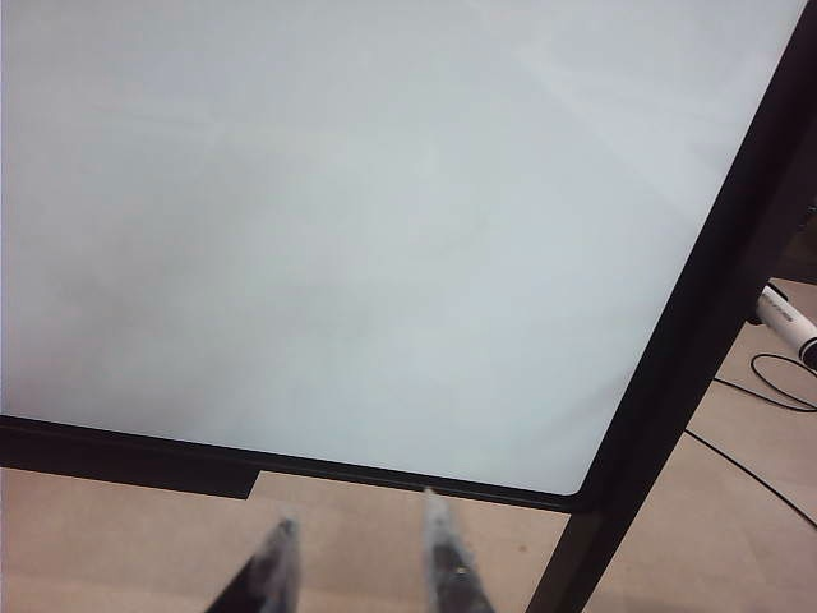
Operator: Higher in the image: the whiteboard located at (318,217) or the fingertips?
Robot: the whiteboard located at (318,217)
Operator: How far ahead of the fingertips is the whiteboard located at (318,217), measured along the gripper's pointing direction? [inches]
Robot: 8.1
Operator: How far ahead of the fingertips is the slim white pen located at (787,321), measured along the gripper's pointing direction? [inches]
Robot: 6.8
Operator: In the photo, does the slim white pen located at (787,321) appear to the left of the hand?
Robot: no
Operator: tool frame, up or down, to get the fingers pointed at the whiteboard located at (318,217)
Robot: down
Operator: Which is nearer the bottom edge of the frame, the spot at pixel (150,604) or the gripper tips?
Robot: the spot at pixel (150,604)
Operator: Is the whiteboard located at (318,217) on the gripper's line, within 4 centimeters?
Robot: no
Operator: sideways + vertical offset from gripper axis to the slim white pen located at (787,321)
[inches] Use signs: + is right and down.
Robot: [7.1, 2.7]
